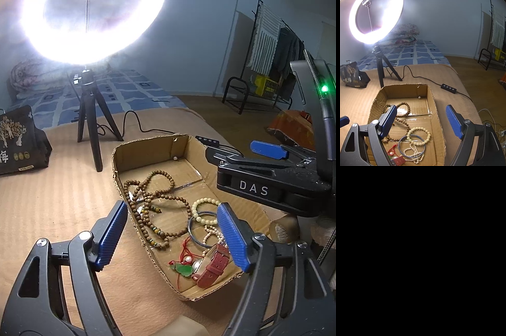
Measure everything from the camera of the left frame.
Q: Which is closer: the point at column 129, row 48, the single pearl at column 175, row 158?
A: The single pearl at column 175, row 158
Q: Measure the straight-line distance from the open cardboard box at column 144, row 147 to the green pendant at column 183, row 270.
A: 223 mm
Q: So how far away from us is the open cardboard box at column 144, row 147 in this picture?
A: 301 mm
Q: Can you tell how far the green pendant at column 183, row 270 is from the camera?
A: 183 mm
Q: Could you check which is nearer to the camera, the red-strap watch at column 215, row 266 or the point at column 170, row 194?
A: The red-strap watch at column 215, row 266
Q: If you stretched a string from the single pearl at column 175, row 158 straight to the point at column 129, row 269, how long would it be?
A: 242 mm
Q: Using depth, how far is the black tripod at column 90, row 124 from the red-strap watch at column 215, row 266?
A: 311 mm
